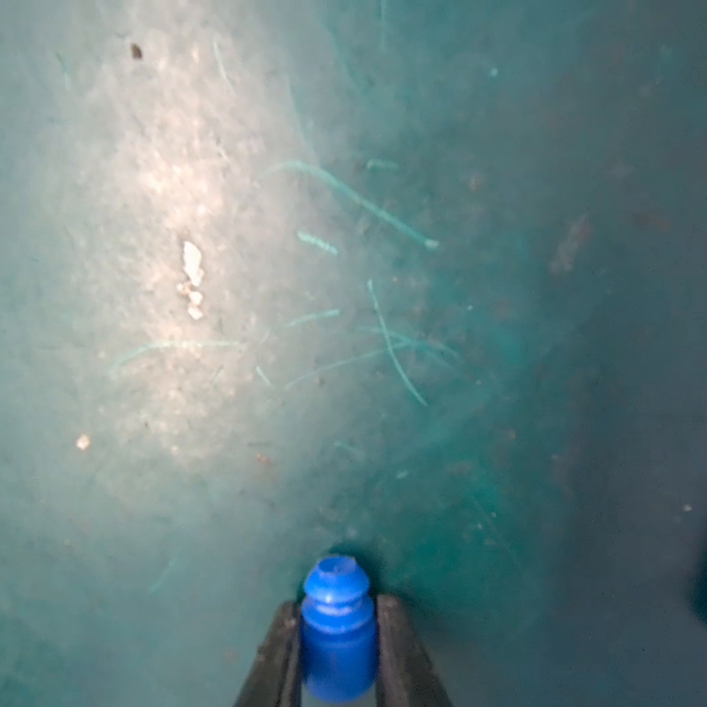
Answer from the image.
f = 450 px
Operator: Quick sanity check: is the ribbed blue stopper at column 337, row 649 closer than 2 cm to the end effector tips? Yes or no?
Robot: yes
